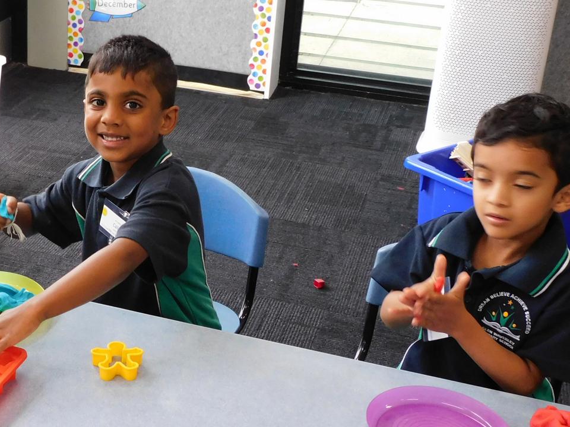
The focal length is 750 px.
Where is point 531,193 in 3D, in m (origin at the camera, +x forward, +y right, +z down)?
(1.03, 0.33, -0.03)

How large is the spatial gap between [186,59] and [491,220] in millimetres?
2743

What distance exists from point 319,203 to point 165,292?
1510 mm

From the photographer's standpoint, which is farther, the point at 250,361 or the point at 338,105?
the point at 338,105

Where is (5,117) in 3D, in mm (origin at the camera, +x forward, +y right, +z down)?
(3072, -1162, -402)

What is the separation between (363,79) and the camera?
3602 millimetres

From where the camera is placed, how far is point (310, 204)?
8.54 ft

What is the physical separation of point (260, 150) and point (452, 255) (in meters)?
1.91

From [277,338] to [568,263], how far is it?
97 cm

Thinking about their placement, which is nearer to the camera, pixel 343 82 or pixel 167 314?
pixel 167 314

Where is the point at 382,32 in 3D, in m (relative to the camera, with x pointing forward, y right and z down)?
(3.66, 0.47, -0.87)

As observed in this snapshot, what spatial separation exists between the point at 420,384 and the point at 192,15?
287 cm

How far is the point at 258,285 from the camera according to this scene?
7.03ft

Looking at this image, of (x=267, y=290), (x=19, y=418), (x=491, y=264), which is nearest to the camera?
(x=19, y=418)

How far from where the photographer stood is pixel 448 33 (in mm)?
2760

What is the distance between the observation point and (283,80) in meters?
3.66

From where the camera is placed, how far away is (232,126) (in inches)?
125

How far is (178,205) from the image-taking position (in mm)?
1094

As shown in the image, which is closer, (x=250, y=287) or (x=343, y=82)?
(x=250, y=287)

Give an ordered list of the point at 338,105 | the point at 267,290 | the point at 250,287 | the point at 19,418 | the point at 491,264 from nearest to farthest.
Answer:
1. the point at 19,418
2. the point at 491,264
3. the point at 250,287
4. the point at 267,290
5. the point at 338,105

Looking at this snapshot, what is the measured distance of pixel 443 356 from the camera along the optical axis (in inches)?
44.7

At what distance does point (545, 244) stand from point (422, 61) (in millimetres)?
2662

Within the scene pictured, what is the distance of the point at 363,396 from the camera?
34.0 inches
